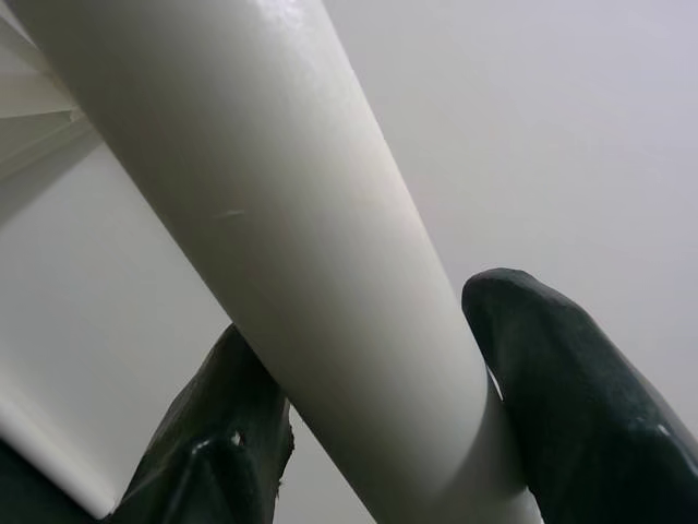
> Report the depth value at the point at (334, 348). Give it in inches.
2.3 inches
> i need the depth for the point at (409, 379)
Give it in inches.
2.4 inches
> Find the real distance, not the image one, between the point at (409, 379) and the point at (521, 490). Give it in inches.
1.2 inches
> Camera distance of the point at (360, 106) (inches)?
2.5 inches
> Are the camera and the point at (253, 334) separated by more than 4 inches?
nope
